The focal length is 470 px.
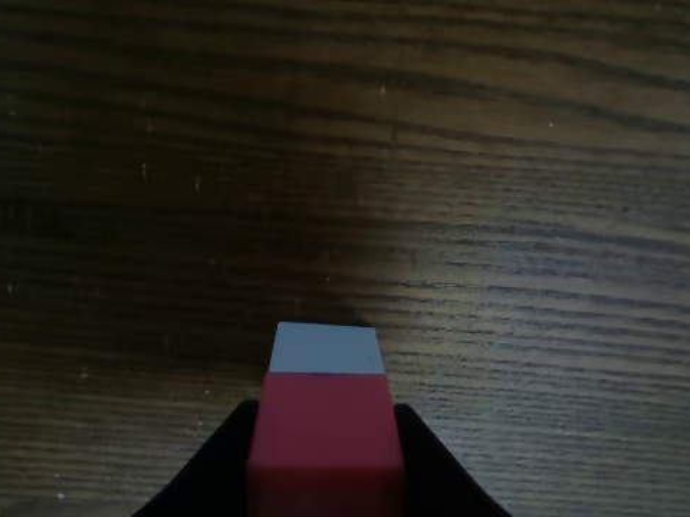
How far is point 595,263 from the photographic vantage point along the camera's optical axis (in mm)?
126

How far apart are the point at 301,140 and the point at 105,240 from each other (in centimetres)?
5.6

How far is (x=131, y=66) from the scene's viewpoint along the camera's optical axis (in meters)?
0.10

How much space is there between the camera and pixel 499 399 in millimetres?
134

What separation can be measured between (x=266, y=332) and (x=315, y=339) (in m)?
0.02

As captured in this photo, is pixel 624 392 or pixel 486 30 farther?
pixel 624 392

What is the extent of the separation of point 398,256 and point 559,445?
3.03 inches

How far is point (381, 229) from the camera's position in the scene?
0.12 metres

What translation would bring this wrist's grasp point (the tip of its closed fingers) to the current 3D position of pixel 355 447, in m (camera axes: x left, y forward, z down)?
(-0.007, -0.018, -0.004)

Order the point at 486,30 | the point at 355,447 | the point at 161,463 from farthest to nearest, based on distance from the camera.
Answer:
the point at 161,463
the point at 486,30
the point at 355,447

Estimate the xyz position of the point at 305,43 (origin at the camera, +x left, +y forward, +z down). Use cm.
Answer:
(0.9, 10.7, -4.9)

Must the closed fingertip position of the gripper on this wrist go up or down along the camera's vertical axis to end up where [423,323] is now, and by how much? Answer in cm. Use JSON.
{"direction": "up", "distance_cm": 1.8}

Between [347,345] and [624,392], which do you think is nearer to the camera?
[347,345]

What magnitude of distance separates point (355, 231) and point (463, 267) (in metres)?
0.03

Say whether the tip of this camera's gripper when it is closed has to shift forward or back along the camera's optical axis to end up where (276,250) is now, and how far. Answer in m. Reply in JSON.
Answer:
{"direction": "forward", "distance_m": 0.022}

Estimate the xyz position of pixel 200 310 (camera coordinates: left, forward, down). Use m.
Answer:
(0.038, 0.121, 0.014)

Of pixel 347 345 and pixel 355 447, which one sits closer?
pixel 355 447

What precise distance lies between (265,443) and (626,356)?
108 millimetres

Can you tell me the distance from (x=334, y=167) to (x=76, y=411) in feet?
0.32

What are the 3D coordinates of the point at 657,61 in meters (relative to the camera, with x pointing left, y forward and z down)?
(-0.074, 0.114, -0.047)

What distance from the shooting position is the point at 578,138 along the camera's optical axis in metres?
0.12

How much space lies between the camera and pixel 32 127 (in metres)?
0.11

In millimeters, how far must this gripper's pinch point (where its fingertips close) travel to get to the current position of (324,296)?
37

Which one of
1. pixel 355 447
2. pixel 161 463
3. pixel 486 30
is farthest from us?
pixel 161 463

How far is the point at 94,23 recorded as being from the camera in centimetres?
10.2

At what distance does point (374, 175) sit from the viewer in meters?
0.12

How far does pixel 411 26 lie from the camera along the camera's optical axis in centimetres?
10.7
